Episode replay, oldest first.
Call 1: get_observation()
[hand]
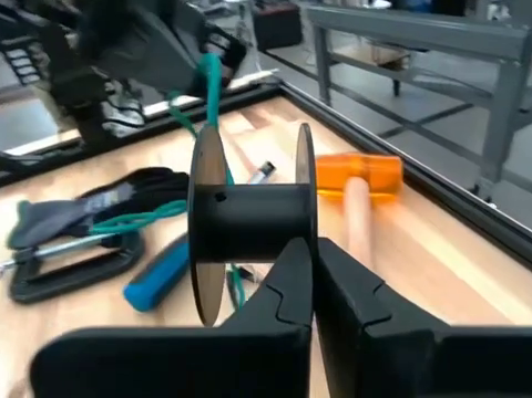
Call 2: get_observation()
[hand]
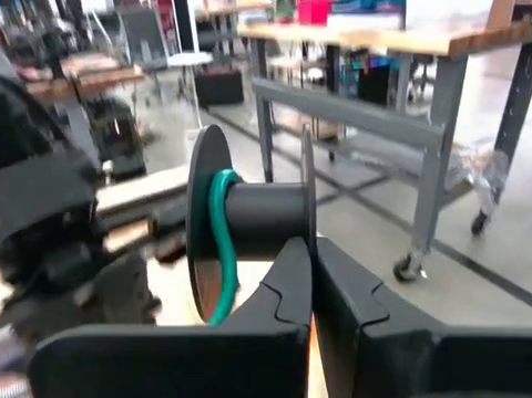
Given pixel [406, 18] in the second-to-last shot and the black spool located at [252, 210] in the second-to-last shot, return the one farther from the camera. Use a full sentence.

Of pixel [406, 18] in the second-to-last shot and the black spool located at [252, 210] in the second-to-last shot, the more distant from the viewpoint is pixel [406, 18] in the second-to-last shot.

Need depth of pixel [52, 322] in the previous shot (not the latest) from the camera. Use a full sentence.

From where the picture was taken, pixel [52, 322] in the previous shot (not the latest) is about 36.1 cm away.

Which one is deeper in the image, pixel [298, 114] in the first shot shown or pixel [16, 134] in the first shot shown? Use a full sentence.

From the camera's viewpoint, the farther of pixel [16, 134] in the first shot shown and pixel [298, 114] in the first shot shown is pixel [16, 134] in the first shot shown.

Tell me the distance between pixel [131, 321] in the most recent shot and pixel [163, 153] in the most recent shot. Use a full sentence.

The segment joining pixel [131, 321] in the most recent shot and pixel [163, 153] in the most recent shot has a length of 296.2 cm.

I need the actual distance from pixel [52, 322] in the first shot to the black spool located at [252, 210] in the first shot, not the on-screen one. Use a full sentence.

As the crow flies, pixel [52, 322] in the first shot to the black spool located at [252, 210] in the first shot is 34.0 cm.

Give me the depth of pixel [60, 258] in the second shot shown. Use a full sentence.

Pixel [60, 258] in the second shot shown has a depth from the camera of 21.0 cm.

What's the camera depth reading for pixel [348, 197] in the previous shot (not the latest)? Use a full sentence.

In camera coordinates, pixel [348, 197] in the previous shot (not the latest) has a depth of 38.2 cm.

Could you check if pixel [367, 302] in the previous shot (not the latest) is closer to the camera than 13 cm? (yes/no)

Yes

